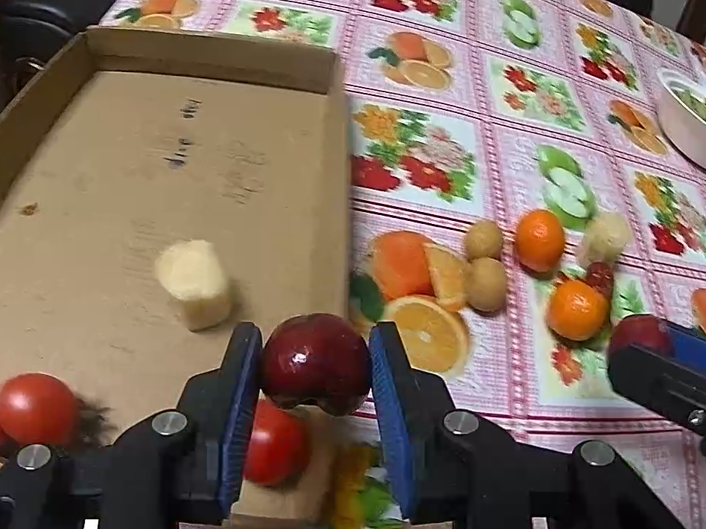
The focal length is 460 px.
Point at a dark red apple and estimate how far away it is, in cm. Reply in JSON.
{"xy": [313, 371], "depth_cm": 10.9}
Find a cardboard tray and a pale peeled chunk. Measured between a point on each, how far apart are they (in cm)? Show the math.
Cardboard tray: pixel (158, 176), depth ≈ 26.4 cm
Pale peeled chunk: pixel (194, 284), depth ≈ 19.0 cm
Difference in the image plane ≈ 6.8 cm
Depth difference = 26.4 − 19.0 = 7.4 cm
Distance = √(difference in the image plane² + depth difference²) = √(6.8² + 7.4²) = 10.0 cm
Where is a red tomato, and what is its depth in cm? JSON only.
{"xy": [272, 445], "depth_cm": 15.0}
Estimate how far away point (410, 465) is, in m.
0.073
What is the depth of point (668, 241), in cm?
28.5
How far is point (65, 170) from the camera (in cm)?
25.8
